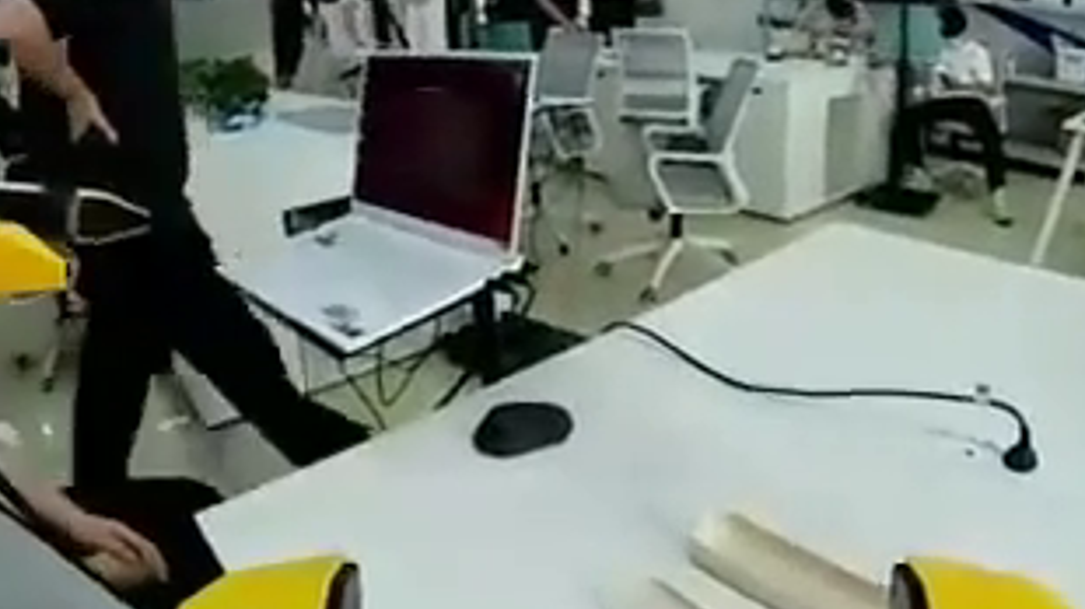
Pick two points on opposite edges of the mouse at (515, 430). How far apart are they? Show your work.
Actual span ≈ 9.6 cm
Endpoints: (474, 430), (568, 430)
Apparent span = 568 - 474 = 94 px
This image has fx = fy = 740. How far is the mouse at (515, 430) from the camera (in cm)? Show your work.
Distance = focal length · actual span / apparent span = 740 · 9.6 / 94 = 75.6 cm
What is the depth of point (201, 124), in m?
3.11
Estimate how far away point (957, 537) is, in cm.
54.7
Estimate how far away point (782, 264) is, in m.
1.20
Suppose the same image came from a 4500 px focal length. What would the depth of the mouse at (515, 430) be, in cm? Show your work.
Distance = focal length · actual span / apparent span = 4500 · 9.6 / 94 = 459.6 cm
